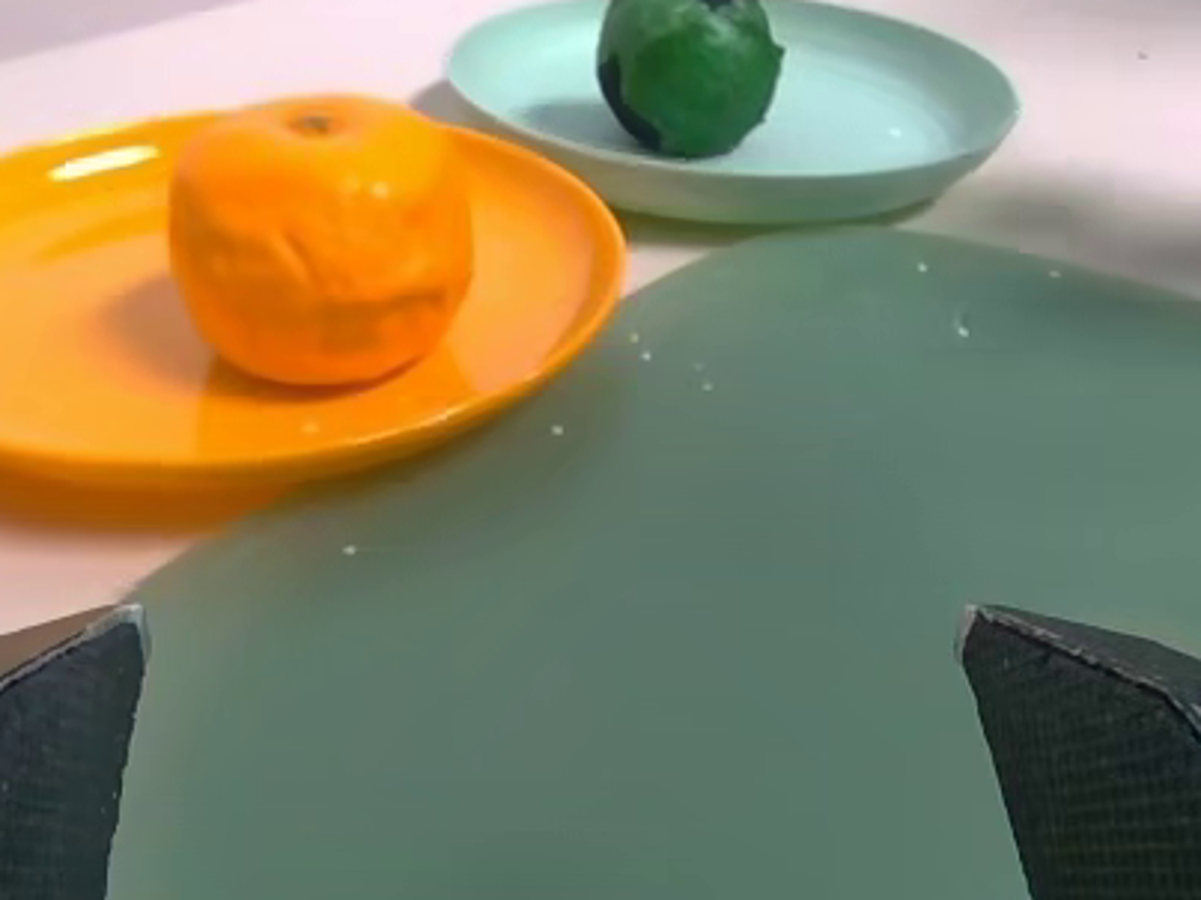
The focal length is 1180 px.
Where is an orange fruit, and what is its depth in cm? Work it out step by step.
Pixel: (317, 210)
Edges: (171, 239), (472, 239)
Span in pixels = 472 − 171 = 301 px
Real span ≈ 7.0 cm
Distance = focal length × real span / span in pixels = 1180 × 7.0 / 301 = 27.4 cm
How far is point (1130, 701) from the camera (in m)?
0.078
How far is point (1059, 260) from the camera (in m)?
0.343
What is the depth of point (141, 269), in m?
0.331
